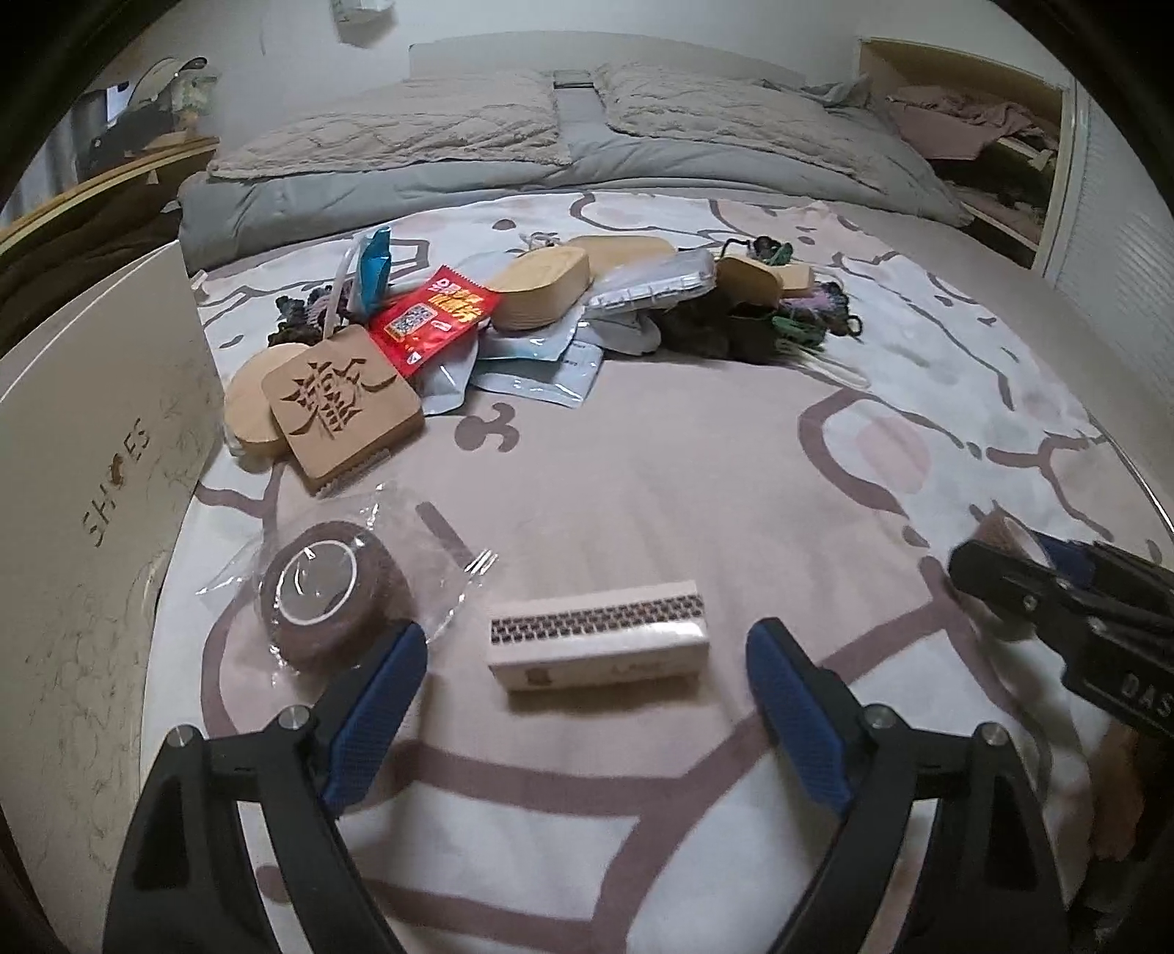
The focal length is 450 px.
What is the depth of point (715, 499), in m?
0.159
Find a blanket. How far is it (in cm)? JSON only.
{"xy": [661, 470], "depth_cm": 17.1}
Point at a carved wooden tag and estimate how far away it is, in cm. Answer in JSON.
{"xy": [342, 404], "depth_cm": 18.7}
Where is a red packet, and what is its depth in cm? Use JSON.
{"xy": [434, 323], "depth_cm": 20.9}
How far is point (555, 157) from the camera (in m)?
0.623
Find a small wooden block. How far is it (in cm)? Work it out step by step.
Position in the image: (599, 646)
Endpoints: (483, 652), (707, 626)
Apparent size = √((707 - 483)² + (652 - 626)²) = 226 px
Actual size ≈ 5.5 cm
Depth = focal length · actual size / apparent size = 450 · 5.5 / 226 = 11.0 cm
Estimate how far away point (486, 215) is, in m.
0.411
